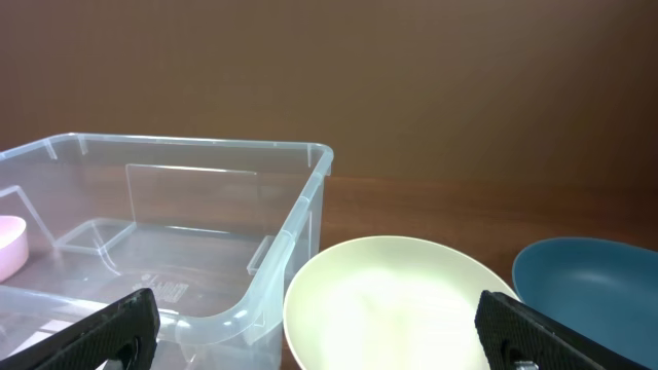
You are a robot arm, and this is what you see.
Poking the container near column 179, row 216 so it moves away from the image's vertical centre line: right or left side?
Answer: right
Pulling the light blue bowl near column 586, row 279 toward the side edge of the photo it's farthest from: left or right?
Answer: left
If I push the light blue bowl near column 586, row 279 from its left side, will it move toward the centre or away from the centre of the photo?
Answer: away from the centre
